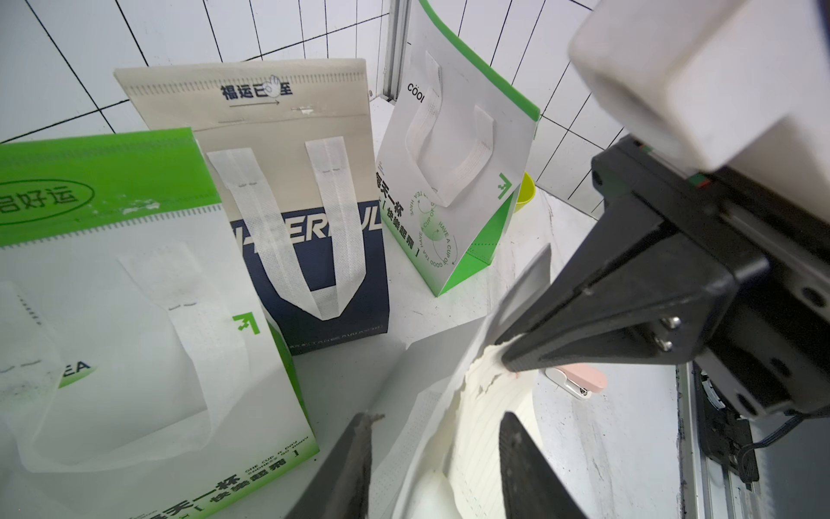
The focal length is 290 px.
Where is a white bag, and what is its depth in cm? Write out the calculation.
Location: (462, 123)
Endpoints: (426, 282), (476, 55)
Size in pixels = √((476 - 426)² + (282 - 55)²) = 232 px
Physical size ≈ 25.5 cm
Distance from the camera = focal length · physical size / size in pixels = 290 · 25.5 / 232 = 31.9 cm
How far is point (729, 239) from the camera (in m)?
0.091
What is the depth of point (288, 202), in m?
0.217
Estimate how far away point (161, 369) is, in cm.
15.2
